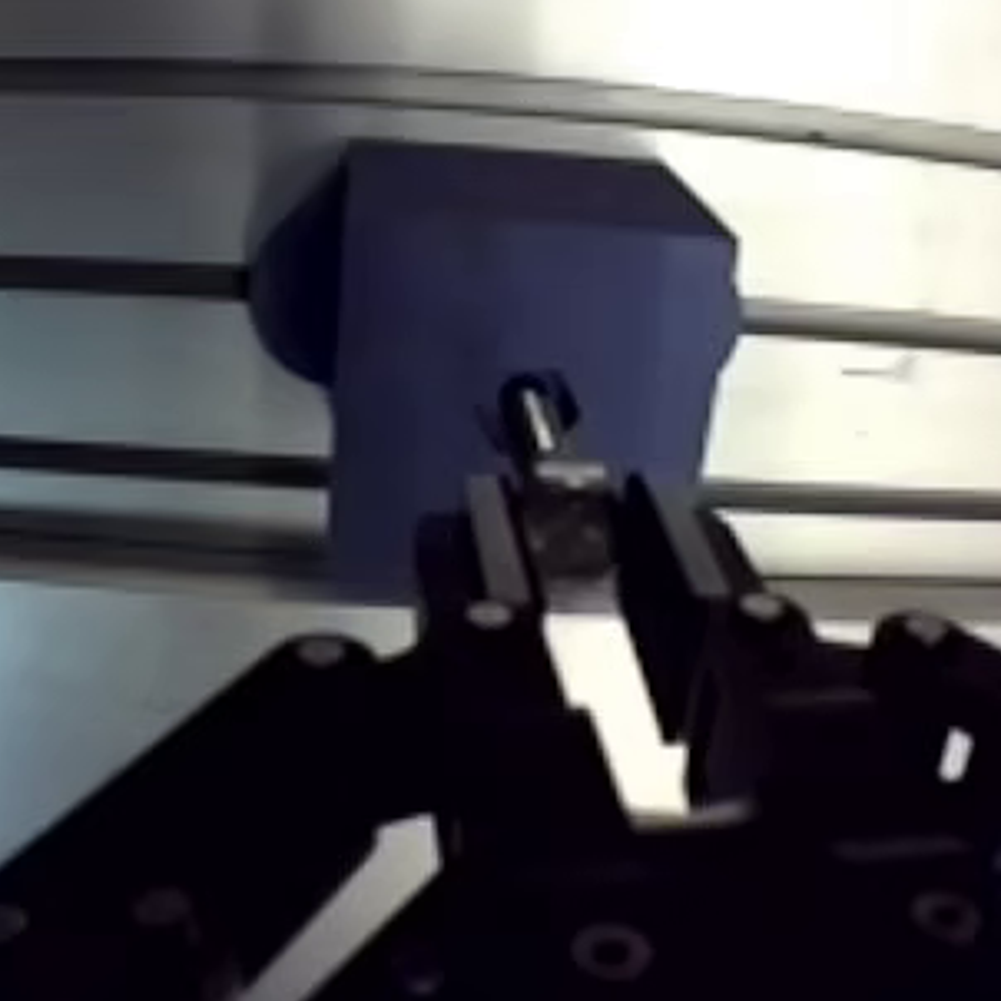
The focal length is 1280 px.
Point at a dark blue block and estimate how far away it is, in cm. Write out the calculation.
Pixel: (535, 263)
Edges: (331, 366), (715, 386)
Apparent span = √((715 - 331)² + (386 - 366)²) = 385 px
Real span ≈ 7.5 cm
Distance = focal length · real span / apparent span = 1280 · 7.5 / 385 = 24.9 cm
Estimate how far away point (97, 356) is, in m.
0.318
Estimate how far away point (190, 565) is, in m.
0.337
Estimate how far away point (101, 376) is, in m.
0.319
